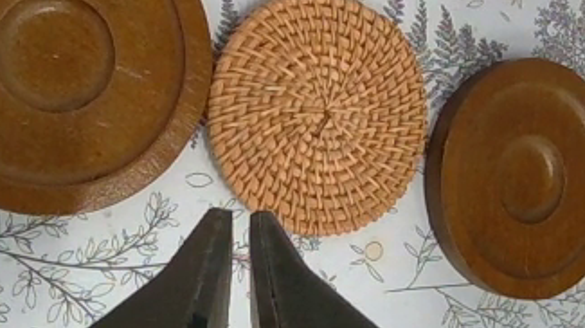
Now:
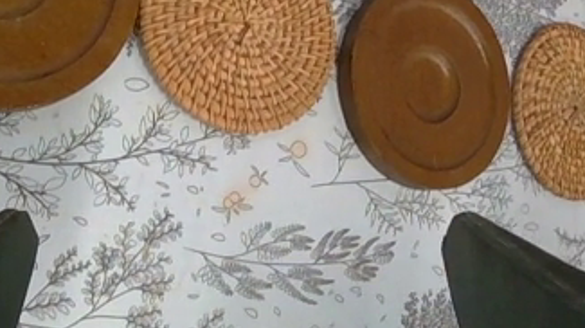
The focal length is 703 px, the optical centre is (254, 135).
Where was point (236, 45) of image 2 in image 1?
[313, 138]
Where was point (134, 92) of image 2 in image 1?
[195, 189]
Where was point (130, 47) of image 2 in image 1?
[195, 139]
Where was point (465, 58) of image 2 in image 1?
[573, 149]
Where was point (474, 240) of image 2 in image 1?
on the gripper
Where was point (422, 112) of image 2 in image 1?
[517, 211]
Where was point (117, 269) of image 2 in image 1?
out of view
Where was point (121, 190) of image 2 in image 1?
hidden
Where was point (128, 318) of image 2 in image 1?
out of view
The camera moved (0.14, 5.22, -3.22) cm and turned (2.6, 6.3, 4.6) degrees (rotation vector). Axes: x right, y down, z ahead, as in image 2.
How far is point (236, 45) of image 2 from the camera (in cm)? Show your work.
In image 1: (313, 138)
Lens distortion: small
Without the rotation = (313, 138) rotated by (-2.6, -6.3, -4.6) degrees = (237, 168)
Parallax in y = 168 - 45 = 123 px
Pixels from centre = 168 - 135 = 33 px
Depth = (focal length · move down - pixels from centre · move ahead) / parallax = (703 · 5.22 - 33 · (-3.22)) / 123 = (3669.66 - (-106.26)) / 123 = 3775.92 / 123 = 30.7 cm
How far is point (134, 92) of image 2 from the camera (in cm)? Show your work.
In image 1: (195, 189)
Lens distortion: small
Without the rotation = (195, 189) rotated by (-2.6, -6.3, -4.6) degrees = (122, 230)
Parallax in y = 230 - 92 = 138 px
Pixels from centre = 230 - 135 = 95 px
Depth = (focal length · move down - pixels from centre · move ahead) / parallax = (703 · 5.22 - 95 · (-3.22)) / 138 = (3669.66 - (-305.9)) / 138 = 3975.56 / 138 = 28.8 cm
